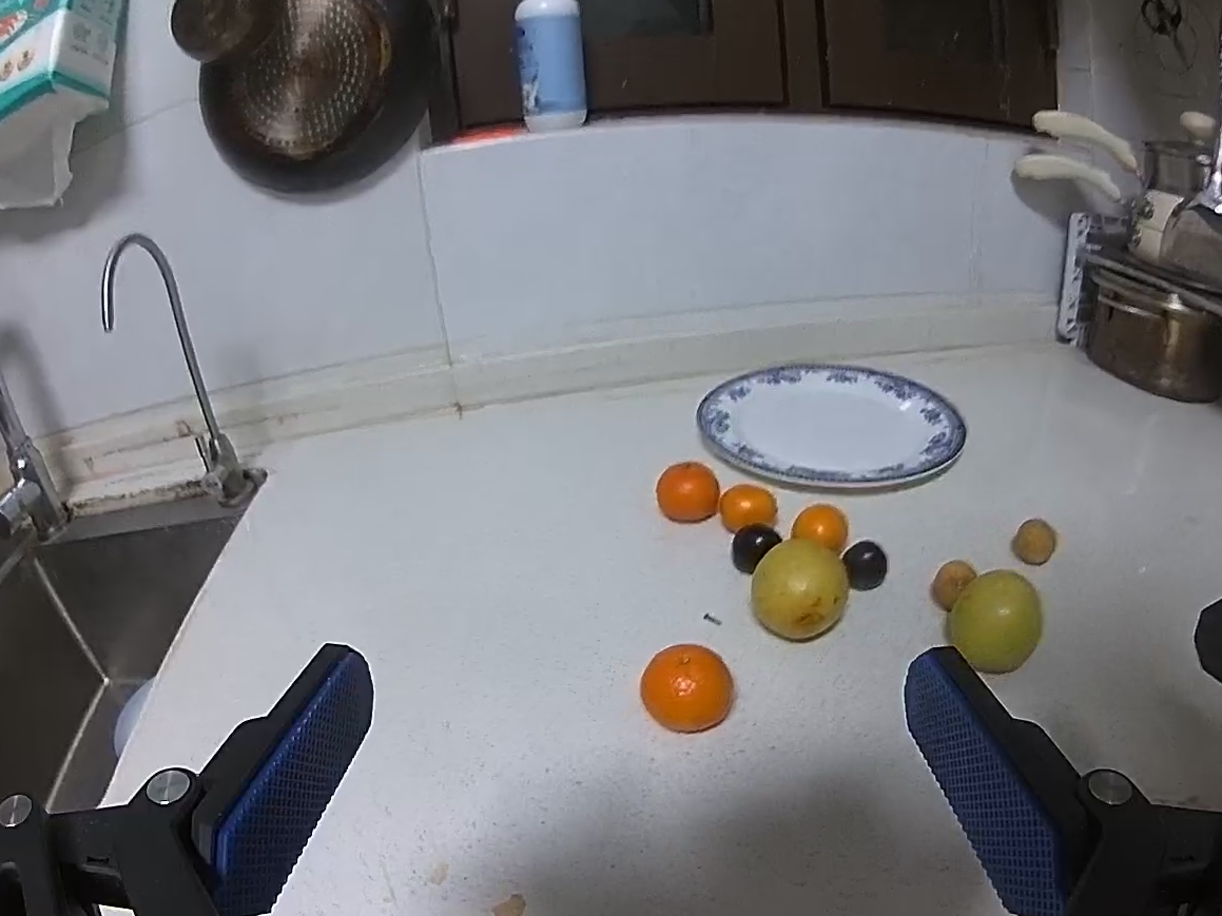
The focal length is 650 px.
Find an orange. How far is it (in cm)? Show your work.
Pixel: (684, 684)
Endpoints: (640, 688), (733, 688)
Size in the image = 733 - 640 = 93 px
Physical size ≈ 3.9 cm
Distance from the camera = focal length × physical size / size in the image = 650 × 3.9 / 93 = 27.3 cm
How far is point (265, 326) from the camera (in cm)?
54.0
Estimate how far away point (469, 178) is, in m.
0.516
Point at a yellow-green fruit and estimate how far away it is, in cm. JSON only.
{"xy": [994, 623], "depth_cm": 25.8}
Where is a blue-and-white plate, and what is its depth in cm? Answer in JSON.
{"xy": [795, 423], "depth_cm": 51.6}
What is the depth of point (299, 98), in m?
0.412
